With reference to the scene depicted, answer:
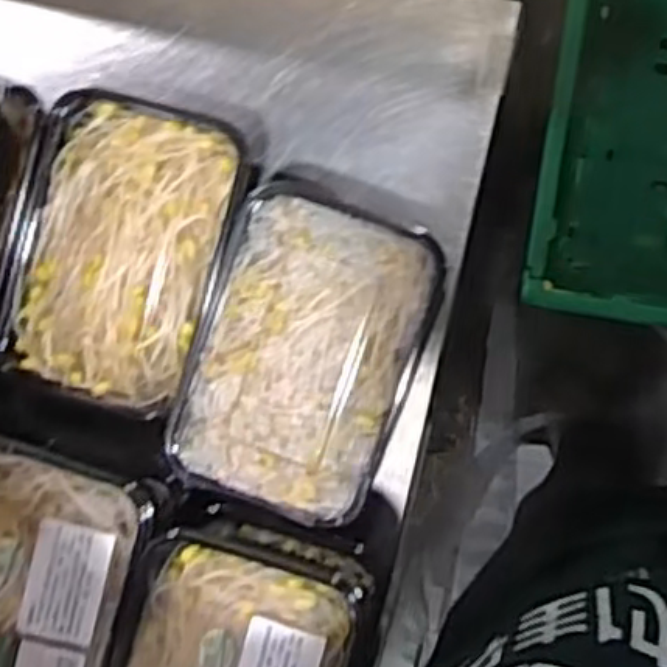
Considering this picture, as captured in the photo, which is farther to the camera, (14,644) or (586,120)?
(586,120)

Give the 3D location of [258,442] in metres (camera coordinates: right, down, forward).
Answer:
(-0.040, 0.060, 0.584)

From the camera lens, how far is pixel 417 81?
61.4 centimetres

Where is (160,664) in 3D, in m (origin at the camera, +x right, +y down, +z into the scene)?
(-0.086, 0.169, 0.548)

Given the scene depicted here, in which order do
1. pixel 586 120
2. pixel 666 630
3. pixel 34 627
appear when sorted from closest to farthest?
pixel 666 630 → pixel 34 627 → pixel 586 120

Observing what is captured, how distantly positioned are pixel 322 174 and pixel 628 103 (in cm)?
29.3

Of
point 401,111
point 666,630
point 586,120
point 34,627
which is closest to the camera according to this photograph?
point 666,630

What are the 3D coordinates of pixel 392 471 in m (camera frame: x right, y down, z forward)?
(0.039, 0.085, 0.633)

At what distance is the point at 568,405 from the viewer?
1382 millimetres

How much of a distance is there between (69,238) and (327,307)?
6.28 inches

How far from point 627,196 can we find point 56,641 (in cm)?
51.7

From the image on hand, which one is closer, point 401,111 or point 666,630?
point 666,630

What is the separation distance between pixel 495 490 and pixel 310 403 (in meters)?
0.757

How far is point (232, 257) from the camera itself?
0.577m

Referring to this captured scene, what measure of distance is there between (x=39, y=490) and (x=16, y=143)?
0.656 ft

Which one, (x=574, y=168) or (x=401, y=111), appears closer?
(x=401, y=111)

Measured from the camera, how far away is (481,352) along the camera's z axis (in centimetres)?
138.8

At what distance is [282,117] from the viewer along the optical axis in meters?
0.632

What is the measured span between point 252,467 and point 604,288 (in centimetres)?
35.4

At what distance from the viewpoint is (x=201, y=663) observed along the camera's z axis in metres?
0.536

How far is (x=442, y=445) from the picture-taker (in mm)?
1403

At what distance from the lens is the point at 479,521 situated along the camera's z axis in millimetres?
1259

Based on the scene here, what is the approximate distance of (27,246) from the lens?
609 mm
